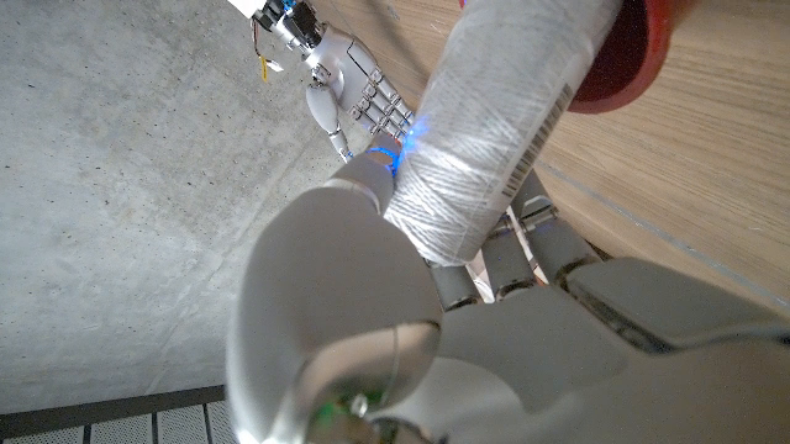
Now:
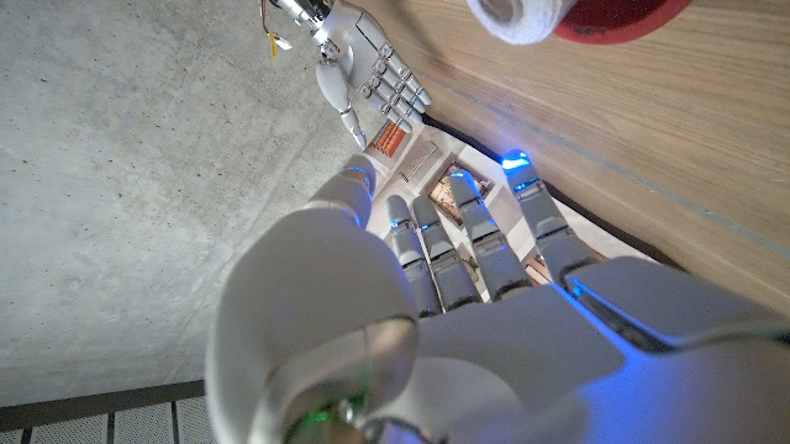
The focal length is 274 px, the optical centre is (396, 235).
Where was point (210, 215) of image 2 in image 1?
[200, 223]
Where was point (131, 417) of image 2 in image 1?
[108, 429]
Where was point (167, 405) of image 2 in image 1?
[147, 416]
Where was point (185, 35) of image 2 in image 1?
[180, 45]
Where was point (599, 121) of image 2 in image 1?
[586, 156]
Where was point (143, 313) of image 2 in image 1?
[126, 322]
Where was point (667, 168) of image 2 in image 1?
[650, 205]
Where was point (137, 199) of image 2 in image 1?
[124, 206]
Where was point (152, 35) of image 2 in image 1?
[146, 44]
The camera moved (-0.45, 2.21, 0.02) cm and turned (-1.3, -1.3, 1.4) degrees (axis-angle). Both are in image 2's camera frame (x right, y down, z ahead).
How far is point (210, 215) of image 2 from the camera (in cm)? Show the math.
In image 1: (200, 223)
Lens distortion: small
Corrected for the turn = (200, 223) rotated by (1.3, 1.3, -1.4) degrees = (209, 222)
Parallax in y = 222 - 215 = 7 px, too small to triangulate
Depth by eye ≈ 91.3 cm
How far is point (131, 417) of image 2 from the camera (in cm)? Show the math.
In image 1: (108, 429)
Lens distortion: small, but non-square pixels can throw off triangulation
Depth by eye ≈ 107.4 cm
